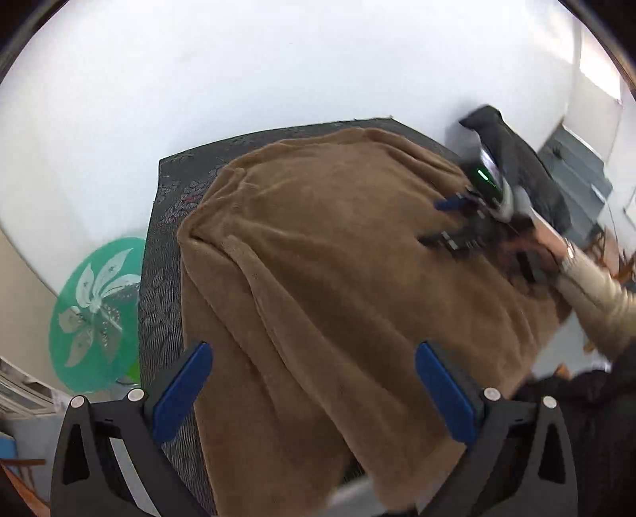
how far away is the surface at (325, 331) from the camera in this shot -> I'd estimate 21.0 centimeters.
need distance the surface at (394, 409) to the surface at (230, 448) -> It comes to 13.1 centimeters.
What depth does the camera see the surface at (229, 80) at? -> The depth is 48.7 centimeters.
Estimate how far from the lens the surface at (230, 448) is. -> Maybe 14.4 centimeters.
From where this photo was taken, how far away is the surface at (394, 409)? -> Close to 16.3 centimeters.
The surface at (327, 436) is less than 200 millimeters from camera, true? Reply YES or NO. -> YES.
